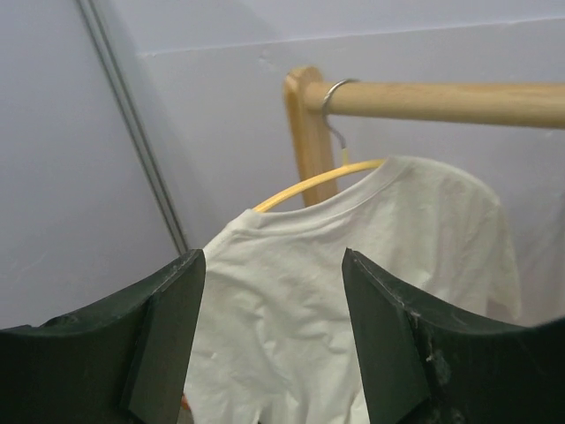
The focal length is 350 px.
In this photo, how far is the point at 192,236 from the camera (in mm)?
925

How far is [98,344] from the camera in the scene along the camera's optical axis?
64 mm

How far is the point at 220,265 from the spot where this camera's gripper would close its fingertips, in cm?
18.5

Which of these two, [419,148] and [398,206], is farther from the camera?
[419,148]

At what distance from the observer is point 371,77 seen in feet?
1.58

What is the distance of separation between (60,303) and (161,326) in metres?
0.75

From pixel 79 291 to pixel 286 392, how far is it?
53.1 cm

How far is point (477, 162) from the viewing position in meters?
0.47

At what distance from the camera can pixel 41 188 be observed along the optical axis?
0.64m

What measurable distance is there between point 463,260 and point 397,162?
0.19 meters

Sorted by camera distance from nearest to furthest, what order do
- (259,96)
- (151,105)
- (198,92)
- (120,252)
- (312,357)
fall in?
(312,357) → (259,96) → (198,92) → (151,105) → (120,252)

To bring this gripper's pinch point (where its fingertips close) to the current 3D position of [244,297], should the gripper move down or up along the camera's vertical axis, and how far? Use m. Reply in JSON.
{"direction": "down", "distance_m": 0.065}

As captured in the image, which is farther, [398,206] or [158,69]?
[158,69]

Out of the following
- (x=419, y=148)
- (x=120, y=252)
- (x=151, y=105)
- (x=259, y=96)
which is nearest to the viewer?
(x=419, y=148)

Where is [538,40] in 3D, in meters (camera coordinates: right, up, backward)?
(0.283, 0.191, -0.373)

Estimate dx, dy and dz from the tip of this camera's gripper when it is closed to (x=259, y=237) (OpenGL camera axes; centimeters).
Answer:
(-1.5, -0.2, -17.7)

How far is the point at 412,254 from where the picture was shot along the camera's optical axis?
391 mm

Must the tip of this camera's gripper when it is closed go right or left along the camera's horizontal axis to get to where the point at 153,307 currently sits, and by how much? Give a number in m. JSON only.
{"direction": "left", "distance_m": 0.031}

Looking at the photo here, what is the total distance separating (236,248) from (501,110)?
0.23 meters

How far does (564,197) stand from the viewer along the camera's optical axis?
1.424 feet

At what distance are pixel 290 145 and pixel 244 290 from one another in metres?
0.33

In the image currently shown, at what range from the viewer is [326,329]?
40.7cm

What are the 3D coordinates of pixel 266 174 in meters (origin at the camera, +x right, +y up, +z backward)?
(-0.023, 0.080, -0.674)

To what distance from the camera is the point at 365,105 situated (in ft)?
0.93

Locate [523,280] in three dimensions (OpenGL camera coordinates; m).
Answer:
(0.372, -0.098, -0.520)

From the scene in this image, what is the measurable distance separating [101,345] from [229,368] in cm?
36.2

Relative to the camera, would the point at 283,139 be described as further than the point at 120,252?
No
